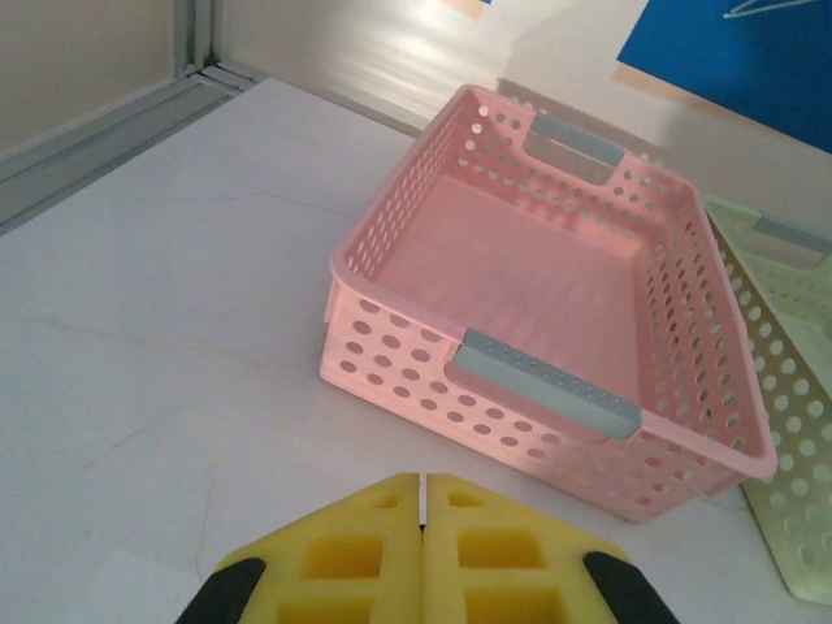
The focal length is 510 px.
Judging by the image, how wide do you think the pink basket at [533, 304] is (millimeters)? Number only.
208
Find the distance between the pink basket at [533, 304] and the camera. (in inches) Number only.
14.5
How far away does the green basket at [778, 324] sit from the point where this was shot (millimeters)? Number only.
301
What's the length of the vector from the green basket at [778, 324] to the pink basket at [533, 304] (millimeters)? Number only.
148
